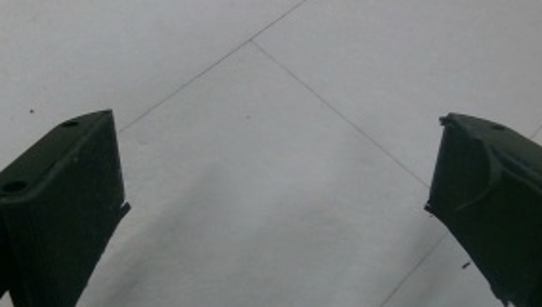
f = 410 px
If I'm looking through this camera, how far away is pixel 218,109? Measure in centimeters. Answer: Pixel 218,109 is at a depth of 14.1 cm.
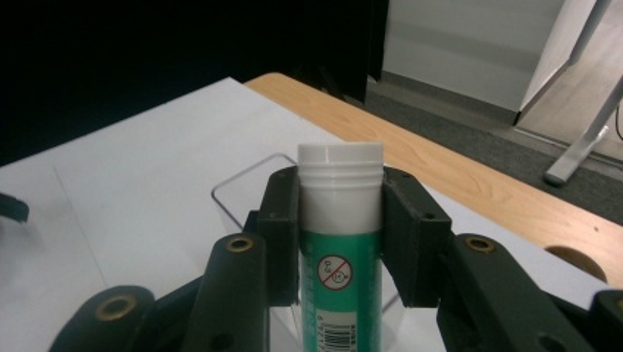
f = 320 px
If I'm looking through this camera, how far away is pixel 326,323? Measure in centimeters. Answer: Pixel 326,323 is at a depth of 9.1 cm.
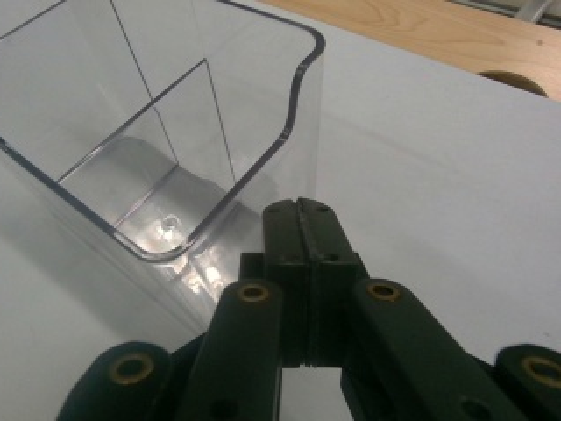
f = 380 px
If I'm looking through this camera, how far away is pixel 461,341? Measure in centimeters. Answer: Pixel 461,341 is at a depth of 14.6 cm.
